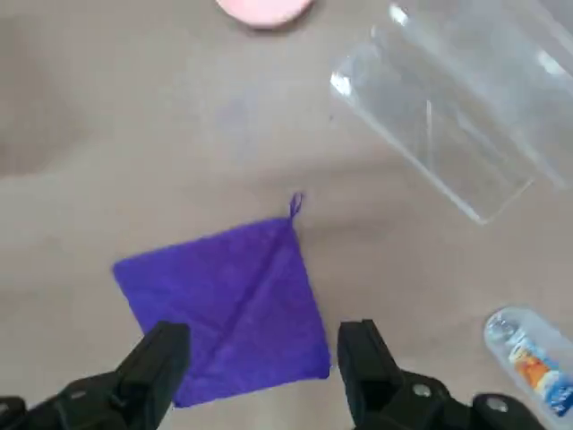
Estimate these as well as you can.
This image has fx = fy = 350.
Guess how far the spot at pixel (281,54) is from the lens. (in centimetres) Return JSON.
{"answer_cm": 45.2}
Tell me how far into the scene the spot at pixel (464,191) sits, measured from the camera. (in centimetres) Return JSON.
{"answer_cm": 48.6}
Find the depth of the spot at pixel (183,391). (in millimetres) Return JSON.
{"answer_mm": 598}
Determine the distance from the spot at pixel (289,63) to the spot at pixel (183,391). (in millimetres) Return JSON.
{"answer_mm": 556}
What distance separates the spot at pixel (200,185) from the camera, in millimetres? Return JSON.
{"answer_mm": 503}
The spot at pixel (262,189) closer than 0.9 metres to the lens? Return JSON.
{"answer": true}
